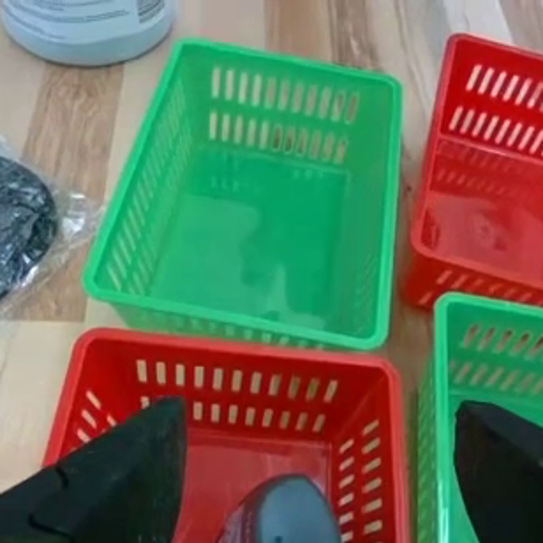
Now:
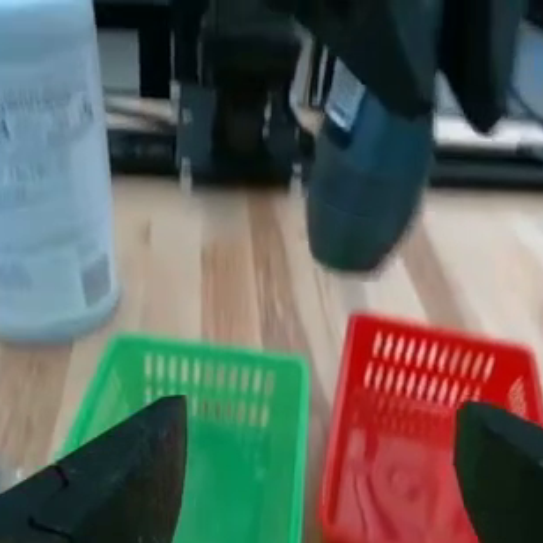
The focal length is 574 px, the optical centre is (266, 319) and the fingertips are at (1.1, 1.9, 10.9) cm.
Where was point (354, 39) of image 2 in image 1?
out of view
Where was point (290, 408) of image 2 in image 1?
[375, 137]
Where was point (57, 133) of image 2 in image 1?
out of view
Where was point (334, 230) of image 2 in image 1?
out of view
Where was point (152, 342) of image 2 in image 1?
[222, 51]
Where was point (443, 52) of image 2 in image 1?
out of view
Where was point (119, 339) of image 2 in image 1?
[183, 45]
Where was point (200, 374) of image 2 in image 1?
[273, 95]
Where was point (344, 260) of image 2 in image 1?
out of view
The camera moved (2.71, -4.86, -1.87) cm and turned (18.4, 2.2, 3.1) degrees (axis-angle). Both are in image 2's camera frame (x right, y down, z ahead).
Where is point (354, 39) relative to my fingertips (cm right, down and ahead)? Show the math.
In image 1: out of view, so can't triangulate
Depth ≈ 16.3 cm
Right of the camera = (x - centre x) · depth / focal length = (354 - 266) · 16.3 / 574 = 2.5 cm
Down from the camera = (y - centre y) · depth / focal length = (39 - 319) · 16.3 / 574 = -8.0 cm
From the fingertips = (right, down, depth) - fingertips = (2.5, -8.0, 16.3) - (1.1, 1.9, 10.9) = (1.4, -9.9, 5.4) cm
Between the fingers? no
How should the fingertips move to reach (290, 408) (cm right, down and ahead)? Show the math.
In image 1: (375, 137)
Lens distortion: small
Corrected for the turn = (375, 137) rotated by (-18.4, -2.2, -3.1) degrees = (343, 323)
Parallax in y = 323 - 408 = -85 px
Pixels from centre = 323 - 319 = 4 px
Depth = (focal length · move down - pixels from centre · move ahead) / parallax = (574 · (-4.86) - 4 · (-1.87)) / (-85) = (-2789.64 - (-7.48)) / (-85) = -2782.16 / (-85) = 32.7 cm
Right of the camera = (x - centre x) · depth / focal length = (290 - 266) · 32.7 / 574 = 1.4 cm
Down from the camera = (y - centre y) · depth / focal length = (408 - 319) · 32.7 / 574 = 5.1 cm
From the fingertips = (right, down, depth) - fingertips = (1.4, 5.1, 32.7) - (1.1, 1.9, 10.9) = (0.3, 3.2, 21.8) cm
Between the fingers? no
